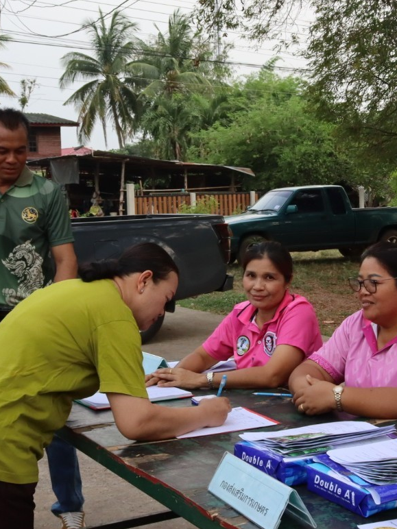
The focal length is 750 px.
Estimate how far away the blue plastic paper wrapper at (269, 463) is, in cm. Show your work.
Edges: (234, 445), (312, 461)
True size ~ 19.6 cm
Apparent size = sqrt((312 - 234)**2 + (461 - 445)**2) = 80 px
Depth = focal length * true size / apparent size = 750 * 19.6 / 80 = 183.8 cm
